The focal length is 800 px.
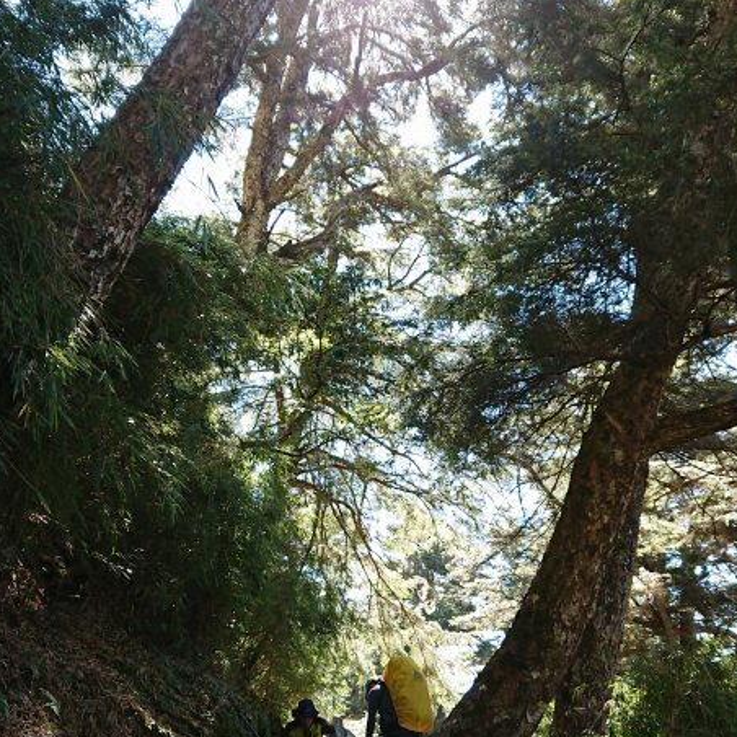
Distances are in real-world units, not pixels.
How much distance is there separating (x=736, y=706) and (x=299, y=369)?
5676mm

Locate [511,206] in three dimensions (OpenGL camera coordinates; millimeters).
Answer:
(1178, 1338, -6559)

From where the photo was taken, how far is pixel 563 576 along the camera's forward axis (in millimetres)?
4472

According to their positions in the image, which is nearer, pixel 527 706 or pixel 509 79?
pixel 527 706

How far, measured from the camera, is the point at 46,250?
342 cm

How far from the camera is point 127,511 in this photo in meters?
6.00

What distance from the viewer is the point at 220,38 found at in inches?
191

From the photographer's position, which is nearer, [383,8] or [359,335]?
[359,335]

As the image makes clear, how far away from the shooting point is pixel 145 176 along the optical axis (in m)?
4.44

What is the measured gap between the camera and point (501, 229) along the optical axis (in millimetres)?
6628

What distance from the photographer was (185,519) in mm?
6687

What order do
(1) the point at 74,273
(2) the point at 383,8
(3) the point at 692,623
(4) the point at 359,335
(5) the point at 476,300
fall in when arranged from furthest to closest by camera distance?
(3) the point at 692,623 → (2) the point at 383,8 → (4) the point at 359,335 → (5) the point at 476,300 → (1) the point at 74,273

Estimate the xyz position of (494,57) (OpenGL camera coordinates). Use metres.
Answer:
(1.26, 3.10, -7.95)

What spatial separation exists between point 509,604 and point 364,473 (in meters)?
5.46

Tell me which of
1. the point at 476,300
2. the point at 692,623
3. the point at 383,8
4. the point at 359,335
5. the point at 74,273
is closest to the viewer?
the point at 74,273

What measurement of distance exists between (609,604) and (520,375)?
1903mm

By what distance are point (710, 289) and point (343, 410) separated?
422 centimetres

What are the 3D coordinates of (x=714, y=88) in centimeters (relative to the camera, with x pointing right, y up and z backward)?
(192, 155, -437)

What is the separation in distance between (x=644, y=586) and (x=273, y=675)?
5890 mm

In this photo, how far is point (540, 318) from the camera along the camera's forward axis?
17.6 ft

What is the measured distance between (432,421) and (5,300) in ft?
11.8

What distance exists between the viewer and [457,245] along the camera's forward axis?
712 centimetres

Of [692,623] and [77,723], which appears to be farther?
[692,623]
